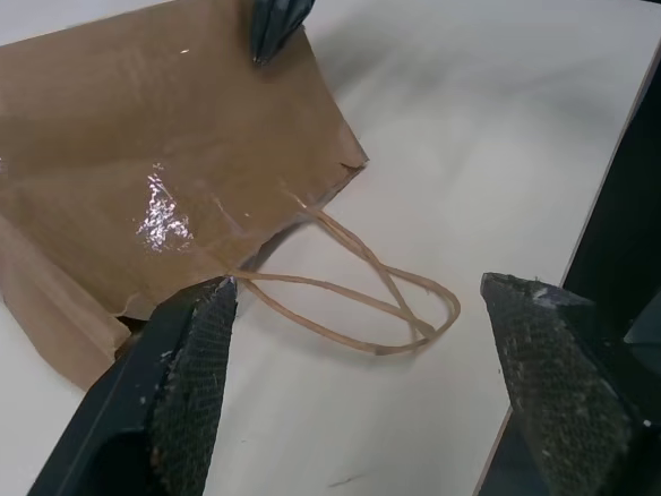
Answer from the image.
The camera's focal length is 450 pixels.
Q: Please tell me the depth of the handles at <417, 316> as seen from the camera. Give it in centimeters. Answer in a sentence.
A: The handles at <417, 316> appears at a camera distance of 23.1 centimeters.
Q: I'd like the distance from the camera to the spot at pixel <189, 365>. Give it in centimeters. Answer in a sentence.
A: The camera sees the spot at pixel <189, 365> at a depth of 7.0 centimeters.
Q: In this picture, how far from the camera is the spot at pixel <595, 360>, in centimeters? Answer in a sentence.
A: The spot at pixel <595, 360> appears at a camera distance of 6.5 centimeters.
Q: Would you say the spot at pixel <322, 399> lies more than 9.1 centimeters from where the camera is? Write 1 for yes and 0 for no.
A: 1
